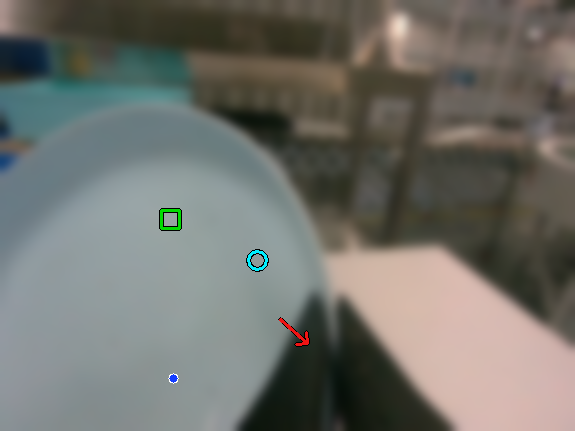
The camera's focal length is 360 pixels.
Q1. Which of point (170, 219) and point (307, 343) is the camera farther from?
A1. point (170, 219)

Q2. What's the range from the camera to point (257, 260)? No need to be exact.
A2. ~12 cm

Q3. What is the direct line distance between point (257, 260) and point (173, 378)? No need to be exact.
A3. ~5 cm

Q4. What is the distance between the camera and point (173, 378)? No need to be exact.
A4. ~12 cm

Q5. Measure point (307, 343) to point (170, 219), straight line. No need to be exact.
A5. ~8 cm

